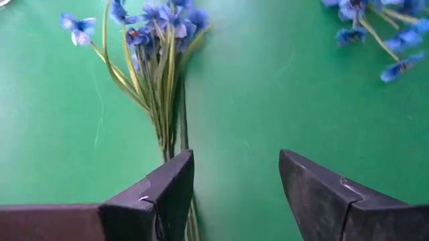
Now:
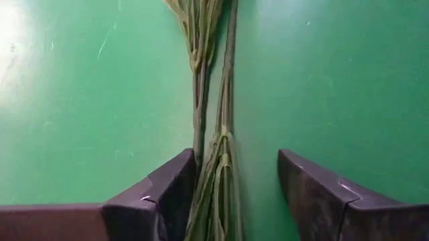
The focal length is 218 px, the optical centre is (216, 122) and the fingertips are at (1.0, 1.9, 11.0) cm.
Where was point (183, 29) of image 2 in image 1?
[151, 120]
